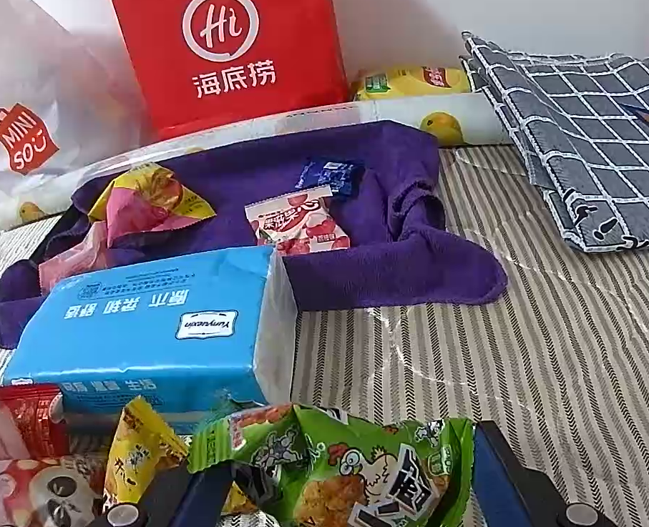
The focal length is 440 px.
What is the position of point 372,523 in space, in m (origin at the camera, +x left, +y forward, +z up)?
(-0.010, 0.082, -0.055)

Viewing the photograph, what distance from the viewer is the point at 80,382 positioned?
0.18 metres

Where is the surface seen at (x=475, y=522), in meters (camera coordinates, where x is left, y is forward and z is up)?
(-0.061, 0.150, -0.105)

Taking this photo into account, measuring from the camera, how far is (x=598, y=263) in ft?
0.85

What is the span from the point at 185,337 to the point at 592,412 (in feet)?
0.64

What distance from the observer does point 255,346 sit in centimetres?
17.8

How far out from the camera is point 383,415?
0.20m

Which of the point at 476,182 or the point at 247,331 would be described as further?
the point at 476,182

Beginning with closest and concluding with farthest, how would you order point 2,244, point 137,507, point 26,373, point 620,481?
point 137,507, point 620,481, point 26,373, point 2,244

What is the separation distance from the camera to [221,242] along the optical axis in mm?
340

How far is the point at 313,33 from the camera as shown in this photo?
1.331 ft

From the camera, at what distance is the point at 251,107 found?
1.523 ft

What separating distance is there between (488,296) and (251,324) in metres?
0.14

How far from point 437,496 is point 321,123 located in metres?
0.38

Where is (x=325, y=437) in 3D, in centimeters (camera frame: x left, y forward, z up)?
(0.0, 8.8, -3.6)

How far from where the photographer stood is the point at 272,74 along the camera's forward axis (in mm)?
438

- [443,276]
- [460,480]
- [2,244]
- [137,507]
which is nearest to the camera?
[137,507]

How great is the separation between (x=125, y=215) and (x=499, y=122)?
35.0 centimetres

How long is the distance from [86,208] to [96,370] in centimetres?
29.4

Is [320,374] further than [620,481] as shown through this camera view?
Yes

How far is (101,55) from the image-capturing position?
528 mm

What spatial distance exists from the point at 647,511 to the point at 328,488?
0.520 ft

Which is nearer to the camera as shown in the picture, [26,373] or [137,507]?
[137,507]
